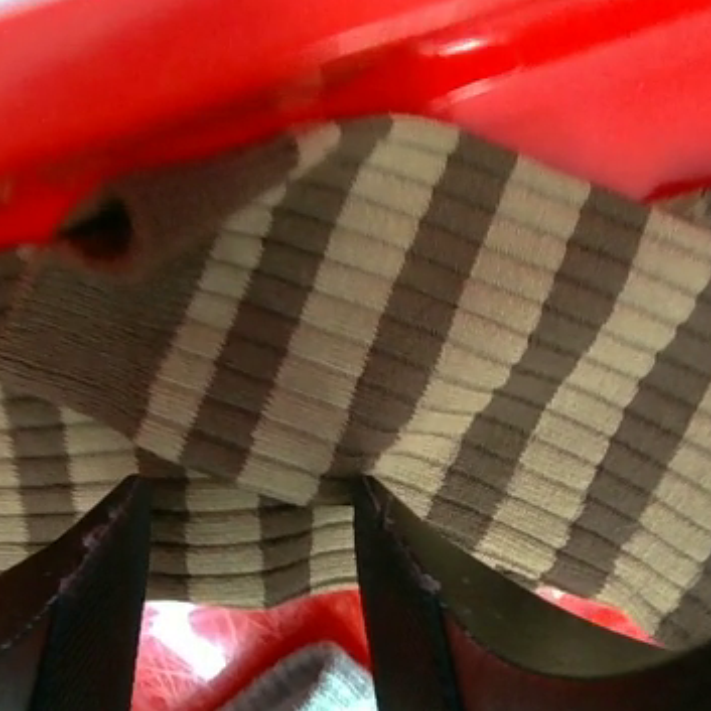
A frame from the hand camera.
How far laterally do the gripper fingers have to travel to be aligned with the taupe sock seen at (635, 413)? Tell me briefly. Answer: For the taupe sock seen at (635, 413): 7.1 cm to the right.
